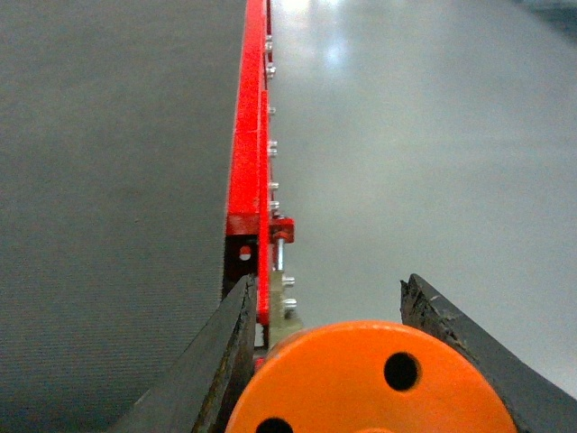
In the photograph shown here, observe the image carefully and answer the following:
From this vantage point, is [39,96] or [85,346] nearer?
[85,346]

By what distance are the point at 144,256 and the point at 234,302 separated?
251mm

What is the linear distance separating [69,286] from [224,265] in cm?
12.5

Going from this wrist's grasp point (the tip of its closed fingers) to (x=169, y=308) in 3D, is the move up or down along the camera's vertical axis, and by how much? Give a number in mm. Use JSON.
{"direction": "down", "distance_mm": 42}

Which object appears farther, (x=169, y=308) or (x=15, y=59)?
(x=15, y=59)

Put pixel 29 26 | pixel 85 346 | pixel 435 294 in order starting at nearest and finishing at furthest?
pixel 435 294 < pixel 85 346 < pixel 29 26

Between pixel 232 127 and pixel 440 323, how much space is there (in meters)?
0.426

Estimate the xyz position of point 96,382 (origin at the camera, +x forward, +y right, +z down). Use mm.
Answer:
(243, -134, 107)

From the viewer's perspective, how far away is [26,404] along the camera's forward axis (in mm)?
237

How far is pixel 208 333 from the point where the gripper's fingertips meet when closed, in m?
0.036

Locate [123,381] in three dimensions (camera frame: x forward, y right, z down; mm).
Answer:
(243, -116, 106)

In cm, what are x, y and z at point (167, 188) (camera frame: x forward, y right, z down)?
(37.7, -13.3, -3.9)

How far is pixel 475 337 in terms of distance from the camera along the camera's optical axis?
6.8 centimetres

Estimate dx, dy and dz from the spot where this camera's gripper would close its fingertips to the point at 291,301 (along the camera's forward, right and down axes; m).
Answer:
(0.198, -0.011, 0.041)

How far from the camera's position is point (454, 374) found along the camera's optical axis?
67 millimetres

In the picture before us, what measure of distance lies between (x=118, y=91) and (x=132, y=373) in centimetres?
44.6

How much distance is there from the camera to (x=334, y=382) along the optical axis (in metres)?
0.060

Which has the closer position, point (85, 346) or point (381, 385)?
point (381, 385)

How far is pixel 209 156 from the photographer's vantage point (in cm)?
41.7

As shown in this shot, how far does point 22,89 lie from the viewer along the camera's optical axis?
0.537 m

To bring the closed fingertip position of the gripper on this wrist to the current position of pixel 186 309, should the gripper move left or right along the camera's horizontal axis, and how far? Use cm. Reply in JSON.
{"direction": "left", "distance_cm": 9.2}

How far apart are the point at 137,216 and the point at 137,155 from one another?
108 mm

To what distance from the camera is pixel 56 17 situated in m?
0.759

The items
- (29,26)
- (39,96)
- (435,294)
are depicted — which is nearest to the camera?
(435,294)

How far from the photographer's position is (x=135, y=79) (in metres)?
0.566

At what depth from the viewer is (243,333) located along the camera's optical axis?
9.0 cm

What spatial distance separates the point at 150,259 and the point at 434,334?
0.269 m
